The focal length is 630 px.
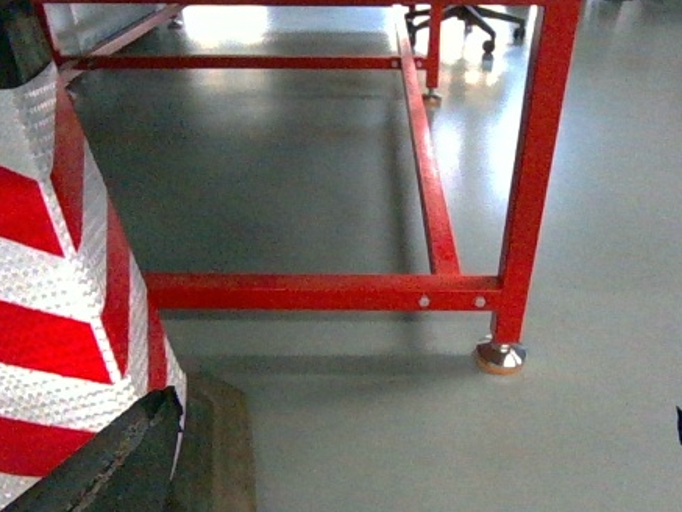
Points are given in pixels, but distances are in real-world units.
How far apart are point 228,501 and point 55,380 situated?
0.267 meters

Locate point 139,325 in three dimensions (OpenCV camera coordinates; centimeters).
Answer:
(-21.1, 7.3, 66.6)

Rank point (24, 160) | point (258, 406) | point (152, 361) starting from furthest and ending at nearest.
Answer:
1. point (258, 406)
2. point (152, 361)
3. point (24, 160)

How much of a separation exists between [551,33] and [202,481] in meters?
0.652

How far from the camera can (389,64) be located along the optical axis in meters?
2.212

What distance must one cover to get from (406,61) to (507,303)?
1.418 metres

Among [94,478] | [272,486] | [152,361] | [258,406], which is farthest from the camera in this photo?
[258,406]

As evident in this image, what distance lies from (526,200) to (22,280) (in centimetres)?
58.5

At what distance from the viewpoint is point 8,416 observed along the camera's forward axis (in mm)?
578

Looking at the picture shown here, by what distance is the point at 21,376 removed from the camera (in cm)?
56.5

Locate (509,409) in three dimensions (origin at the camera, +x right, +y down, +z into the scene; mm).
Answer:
(240, 220, 881)

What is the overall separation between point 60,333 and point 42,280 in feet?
0.170

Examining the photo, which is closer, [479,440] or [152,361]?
[152,361]

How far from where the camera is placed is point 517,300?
0.898 metres

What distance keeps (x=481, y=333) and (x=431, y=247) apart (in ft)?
0.548

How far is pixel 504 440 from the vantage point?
831 mm

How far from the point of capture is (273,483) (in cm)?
78.5

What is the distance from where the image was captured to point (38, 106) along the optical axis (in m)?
0.514

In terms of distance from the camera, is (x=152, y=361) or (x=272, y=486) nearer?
(x=152, y=361)

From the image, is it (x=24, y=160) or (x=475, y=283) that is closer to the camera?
(x=24, y=160)

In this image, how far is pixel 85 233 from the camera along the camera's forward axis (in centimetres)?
56.3

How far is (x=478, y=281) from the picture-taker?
909mm

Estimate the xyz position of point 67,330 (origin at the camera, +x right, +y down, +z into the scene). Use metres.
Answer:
(-0.238, 0.065, 0.556)
